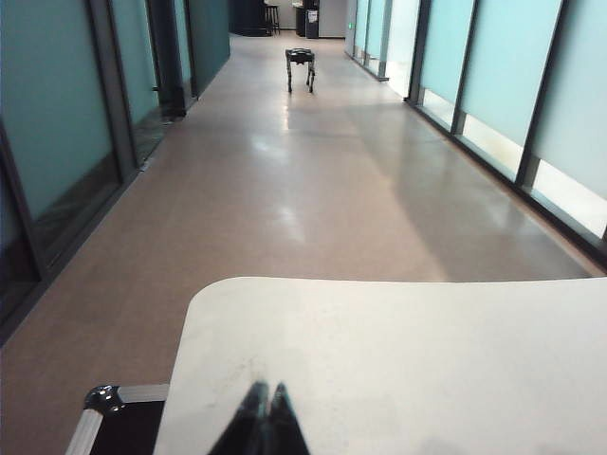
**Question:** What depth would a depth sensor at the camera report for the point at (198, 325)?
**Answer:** It's roughly 1.2 ft from the lens.

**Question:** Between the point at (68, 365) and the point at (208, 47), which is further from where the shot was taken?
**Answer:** The point at (208, 47) is farther.

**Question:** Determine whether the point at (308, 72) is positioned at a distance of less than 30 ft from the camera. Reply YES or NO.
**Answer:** YES

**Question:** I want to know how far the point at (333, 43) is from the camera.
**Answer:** I'd say 23.6 ft.

